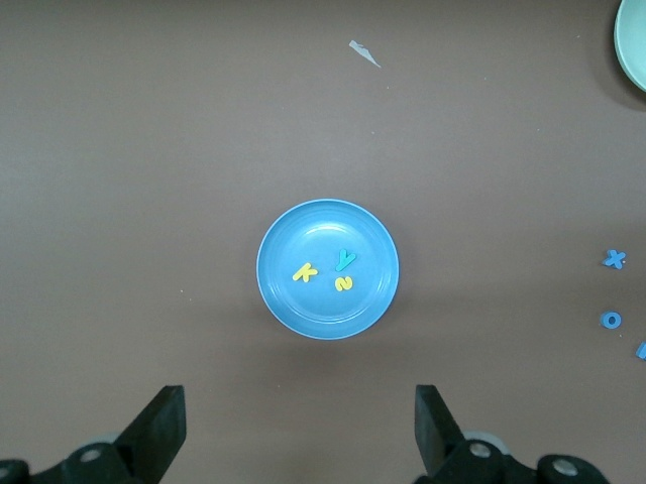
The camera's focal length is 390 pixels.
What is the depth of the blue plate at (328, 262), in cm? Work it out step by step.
Physical span ≈ 19.6 cm
Opposite edges: (256, 269), (398, 269)
Apparent span = 398 - 256 = 142 px
Depth = focal length · physical span / apparent span = 390 · 19.6 / 142 = 53.8 cm
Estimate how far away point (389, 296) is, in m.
0.546
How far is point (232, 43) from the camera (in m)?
0.547
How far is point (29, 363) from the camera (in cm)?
58.9
